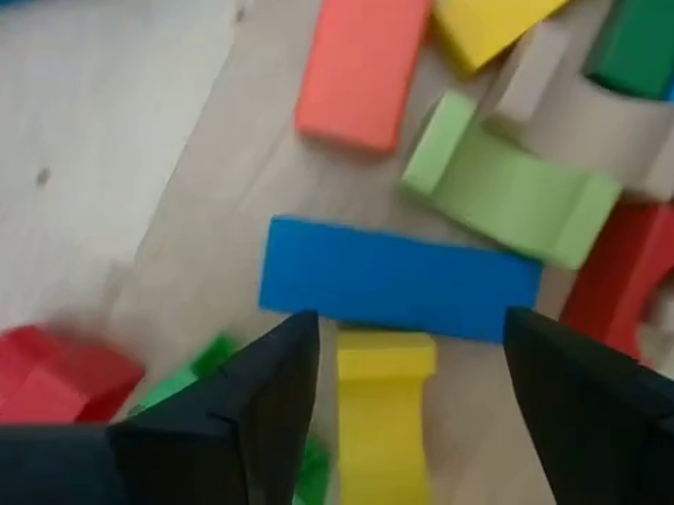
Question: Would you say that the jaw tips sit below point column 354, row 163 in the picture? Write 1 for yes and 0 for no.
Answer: 1.

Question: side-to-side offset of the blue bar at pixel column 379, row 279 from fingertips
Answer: 0.6cm to the left.

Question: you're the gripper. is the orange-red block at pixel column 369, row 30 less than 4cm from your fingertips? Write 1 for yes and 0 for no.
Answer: 0

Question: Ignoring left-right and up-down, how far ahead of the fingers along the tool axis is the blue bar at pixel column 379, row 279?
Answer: 3.7cm.

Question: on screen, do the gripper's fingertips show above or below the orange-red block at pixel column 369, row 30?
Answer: Below.

